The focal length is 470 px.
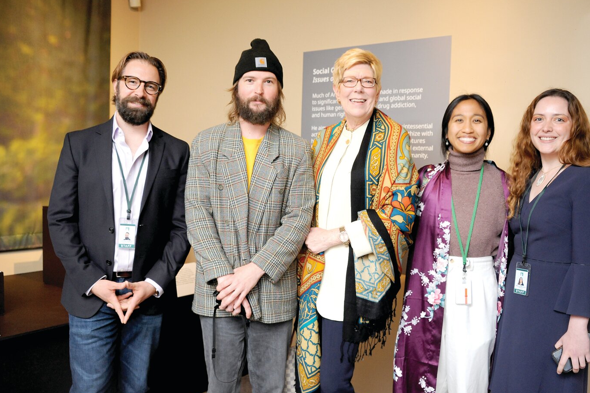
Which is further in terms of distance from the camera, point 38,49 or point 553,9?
point 38,49

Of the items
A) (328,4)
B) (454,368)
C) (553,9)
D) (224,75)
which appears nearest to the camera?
(454,368)

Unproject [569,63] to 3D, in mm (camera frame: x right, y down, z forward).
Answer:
(1565, -759, 2630)

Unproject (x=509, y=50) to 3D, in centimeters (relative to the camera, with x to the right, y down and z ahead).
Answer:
(130, -88, 280)

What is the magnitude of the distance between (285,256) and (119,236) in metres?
0.74

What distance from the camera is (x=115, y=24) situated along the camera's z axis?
451cm

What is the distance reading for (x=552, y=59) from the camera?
267 cm

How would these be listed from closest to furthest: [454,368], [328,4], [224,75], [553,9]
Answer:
[454,368]
[553,9]
[328,4]
[224,75]

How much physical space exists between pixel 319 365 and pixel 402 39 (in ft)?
7.31

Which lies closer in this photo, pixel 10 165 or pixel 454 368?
pixel 454 368

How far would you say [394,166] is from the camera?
80.7 inches

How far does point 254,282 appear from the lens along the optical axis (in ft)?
6.37

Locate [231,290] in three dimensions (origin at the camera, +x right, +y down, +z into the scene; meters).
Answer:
(-0.26, 0.39, 1.92)

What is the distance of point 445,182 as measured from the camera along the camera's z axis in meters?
2.19

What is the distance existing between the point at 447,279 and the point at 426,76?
155cm

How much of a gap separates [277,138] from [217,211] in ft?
1.40

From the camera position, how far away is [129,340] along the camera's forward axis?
2182 mm

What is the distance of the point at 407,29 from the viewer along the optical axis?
10.4ft

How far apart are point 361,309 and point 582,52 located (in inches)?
77.2

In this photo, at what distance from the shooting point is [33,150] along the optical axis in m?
3.80

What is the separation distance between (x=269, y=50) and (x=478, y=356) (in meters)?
1.63

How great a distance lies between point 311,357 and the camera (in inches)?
82.0
